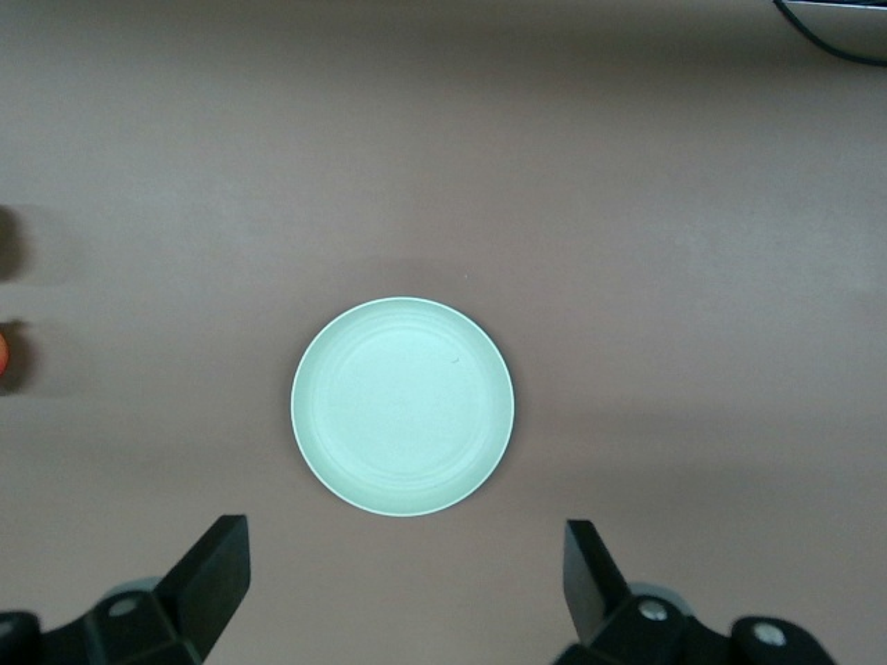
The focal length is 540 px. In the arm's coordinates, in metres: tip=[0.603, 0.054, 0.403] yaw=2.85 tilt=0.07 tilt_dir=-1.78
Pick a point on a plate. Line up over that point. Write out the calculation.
Plate: pixel (405, 394)
Where the gripper would land: (435, 373)
Offset right in the image ≈ -0.032 m
Offset up in the image ≈ -0.022 m
Image right, in the arm's axes = (cos(yaw), sin(yaw)) = (cos(2.85), sin(2.85)) = (-0.958, 0.287)
Image up, in the arm's axes = (-sin(yaw), cos(yaw)) = (-0.287, -0.958)
Move = offset right × image right + offset up × image up = -0.032 × (-0.958, 0.287) + (-0.022) × (-0.287, -0.958) = (0.037, 0.012) m
Target = tip + move = (0.603, 0.054) + (0.037, 0.012) = (0.640, 0.066) m
Length of the move = √(0.037² + 0.012²) = 0.039 m
Lined up before moving (within 0.02 m)? 0.039 ≥ 0.02, so no
